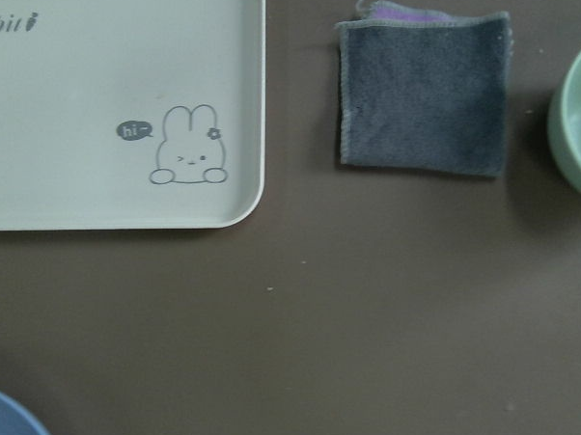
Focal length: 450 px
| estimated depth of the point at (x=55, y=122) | 353 millimetres |
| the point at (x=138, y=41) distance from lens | 360 millimetres |
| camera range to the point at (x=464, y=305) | 328 millimetres |
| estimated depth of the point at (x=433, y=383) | 321 millimetres |
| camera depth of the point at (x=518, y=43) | 352 millimetres |
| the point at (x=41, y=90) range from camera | 357 millimetres |
